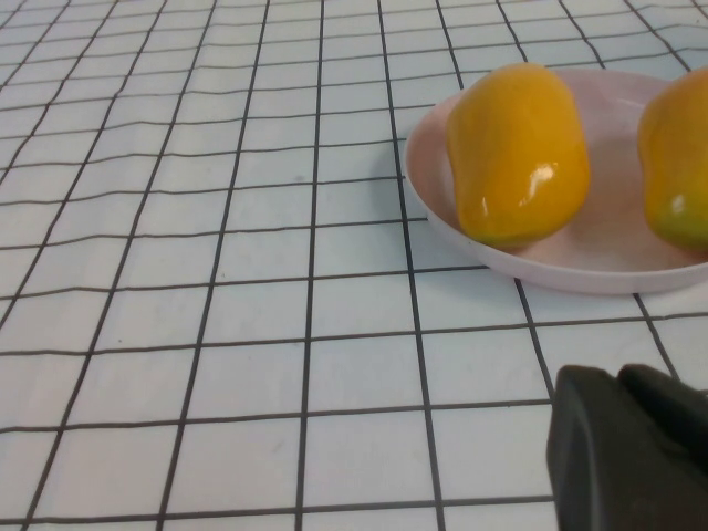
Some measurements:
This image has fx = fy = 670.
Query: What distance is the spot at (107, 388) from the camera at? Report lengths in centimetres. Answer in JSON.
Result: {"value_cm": 28.7}
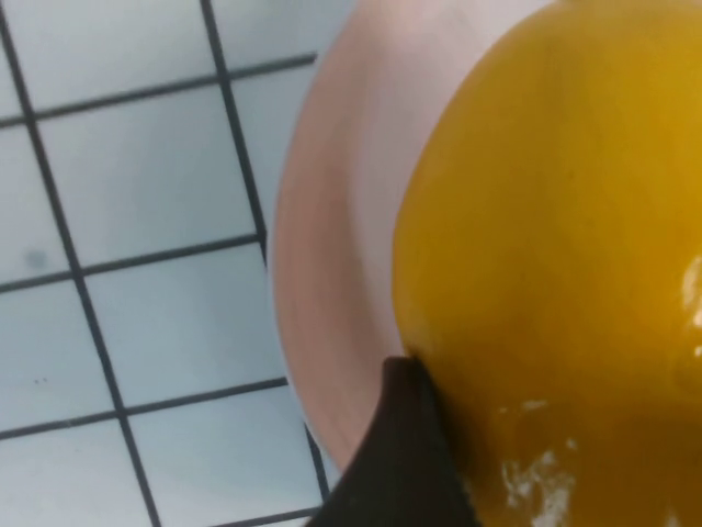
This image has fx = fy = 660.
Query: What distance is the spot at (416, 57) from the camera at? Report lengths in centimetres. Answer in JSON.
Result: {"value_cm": 15.9}
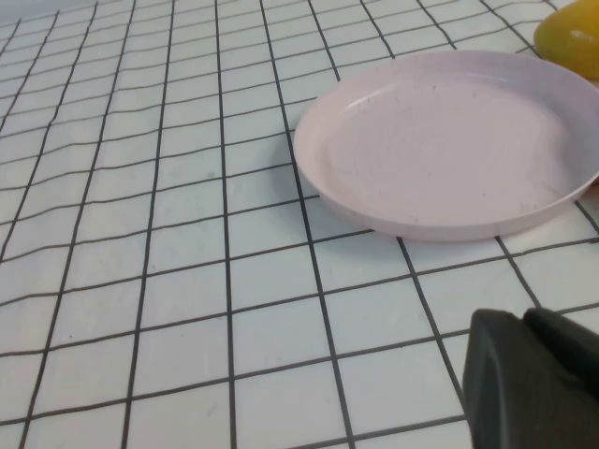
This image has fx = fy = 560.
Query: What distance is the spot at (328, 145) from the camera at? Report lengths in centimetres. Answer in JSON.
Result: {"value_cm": 37.6}
